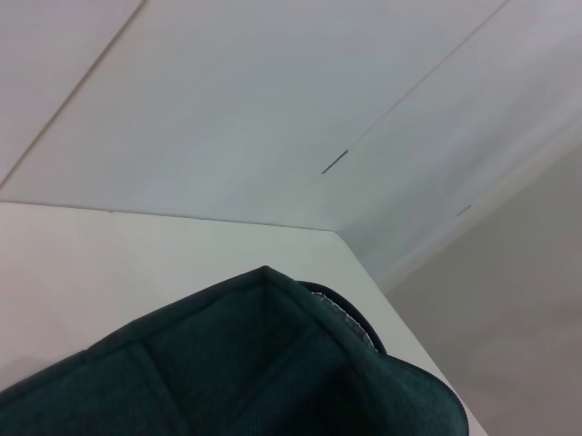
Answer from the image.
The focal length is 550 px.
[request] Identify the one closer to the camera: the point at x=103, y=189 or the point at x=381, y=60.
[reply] the point at x=103, y=189
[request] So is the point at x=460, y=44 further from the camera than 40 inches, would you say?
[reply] no
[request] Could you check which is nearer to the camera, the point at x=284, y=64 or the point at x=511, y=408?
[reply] Looks like the point at x=284, y=64.
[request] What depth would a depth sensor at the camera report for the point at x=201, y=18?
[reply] It's 14.5 inches away.
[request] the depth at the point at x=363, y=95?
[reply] It's roughly 22.9 inches from the lens.
